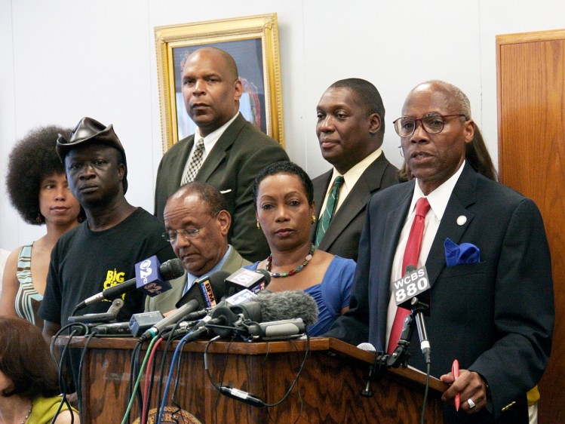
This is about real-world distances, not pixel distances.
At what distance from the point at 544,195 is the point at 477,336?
5.38ft

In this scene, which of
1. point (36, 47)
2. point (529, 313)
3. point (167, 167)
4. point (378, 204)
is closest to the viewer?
point (529, 313)

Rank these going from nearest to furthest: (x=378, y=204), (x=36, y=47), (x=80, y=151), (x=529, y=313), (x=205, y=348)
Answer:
(x=205, y=348) < (x=529, y=313) < (x=378, y=204) < (x=80, y=151) < (x=36, y=47)

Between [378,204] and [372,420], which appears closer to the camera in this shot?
[372,420]

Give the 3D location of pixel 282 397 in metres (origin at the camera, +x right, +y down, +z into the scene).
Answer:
(0.00, 0.52, 2.56)

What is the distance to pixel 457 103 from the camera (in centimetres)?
344

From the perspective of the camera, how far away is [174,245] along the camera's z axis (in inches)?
161

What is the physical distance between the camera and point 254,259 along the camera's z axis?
15.3 feet

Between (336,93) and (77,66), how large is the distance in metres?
2.32

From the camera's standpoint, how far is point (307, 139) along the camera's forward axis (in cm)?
580

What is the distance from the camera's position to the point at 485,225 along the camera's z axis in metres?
3.19

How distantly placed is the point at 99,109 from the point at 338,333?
3.56 m

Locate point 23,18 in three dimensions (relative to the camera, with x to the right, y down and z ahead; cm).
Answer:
(-187, -140, 659)

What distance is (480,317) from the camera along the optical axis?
3.11 metres

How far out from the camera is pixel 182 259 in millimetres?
4063

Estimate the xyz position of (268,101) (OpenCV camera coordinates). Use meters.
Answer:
(-0.09, -0.70, 5.79)

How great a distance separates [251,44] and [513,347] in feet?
11.1

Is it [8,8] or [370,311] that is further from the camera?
[8,8]

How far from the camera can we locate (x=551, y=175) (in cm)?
453

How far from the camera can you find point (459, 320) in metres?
3.12

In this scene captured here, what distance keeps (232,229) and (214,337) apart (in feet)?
7.26

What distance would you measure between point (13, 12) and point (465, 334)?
4.73 m
